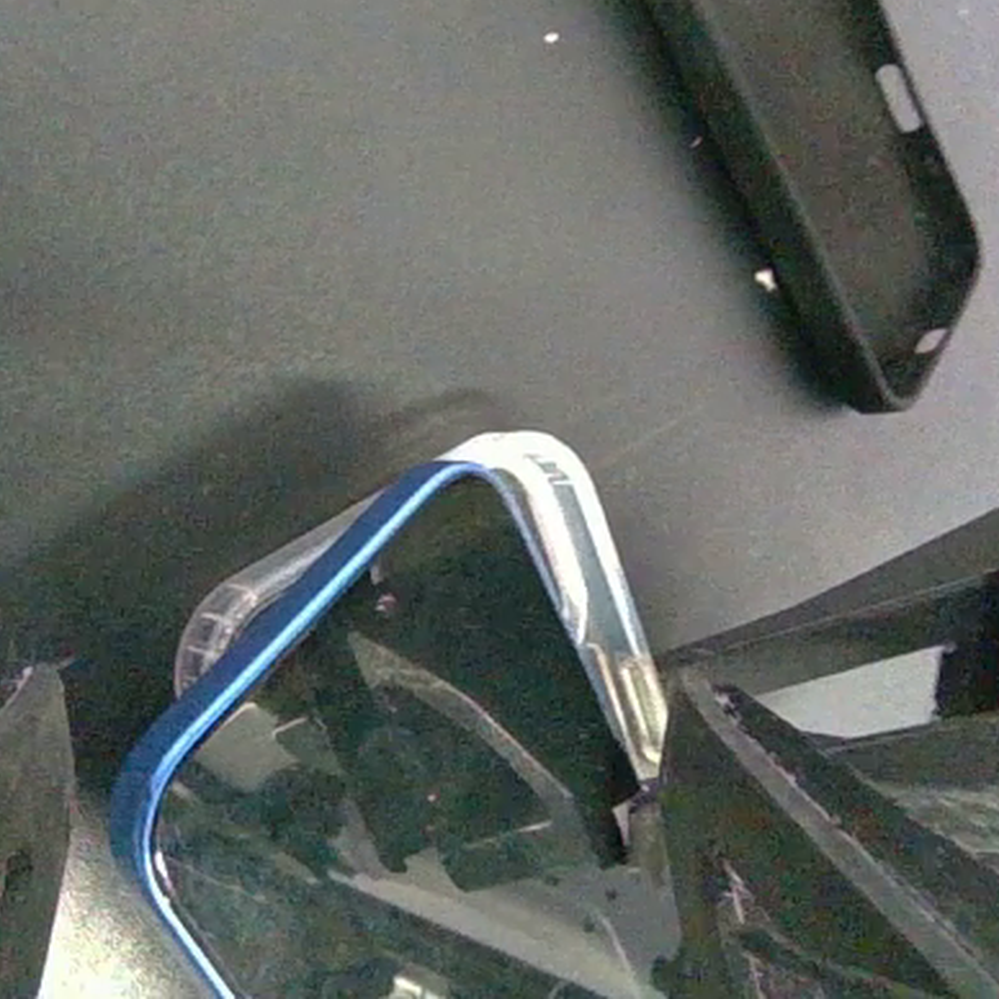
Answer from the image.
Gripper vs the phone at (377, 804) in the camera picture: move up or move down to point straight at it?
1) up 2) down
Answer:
2) down
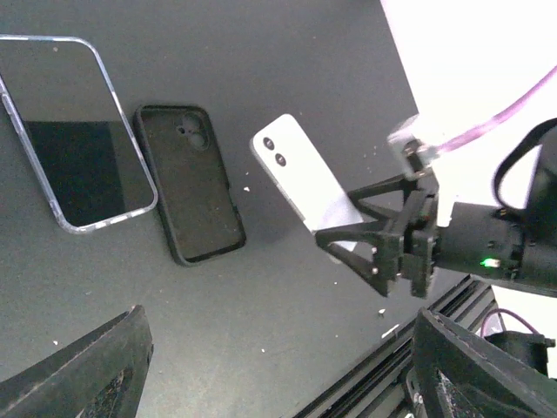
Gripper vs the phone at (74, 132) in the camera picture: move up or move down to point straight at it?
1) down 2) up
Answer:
2) up
